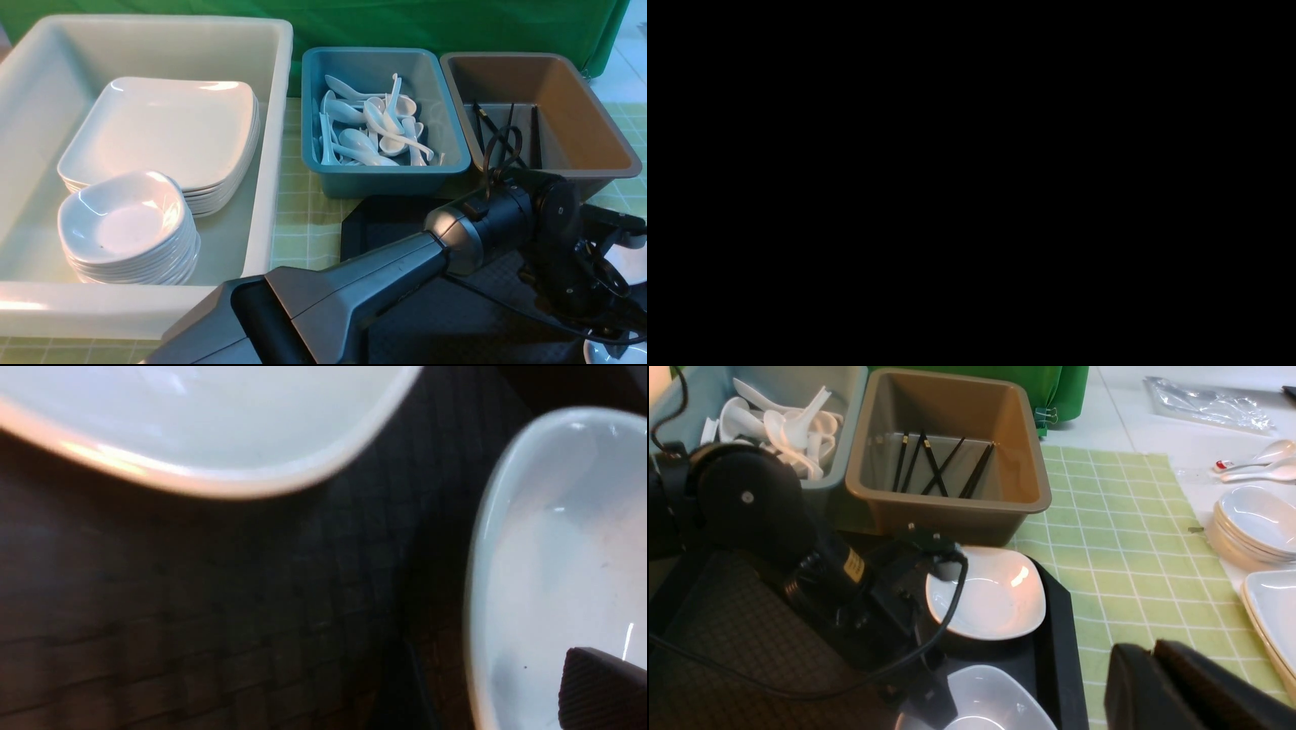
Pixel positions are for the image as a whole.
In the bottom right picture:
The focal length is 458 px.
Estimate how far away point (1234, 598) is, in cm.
57.2
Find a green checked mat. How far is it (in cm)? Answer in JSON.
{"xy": [1119, 533], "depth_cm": 63.9}
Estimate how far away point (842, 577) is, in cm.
28.8
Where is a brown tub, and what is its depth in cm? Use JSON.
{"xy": [952, 513], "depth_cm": 49.4}
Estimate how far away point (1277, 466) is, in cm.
79.5
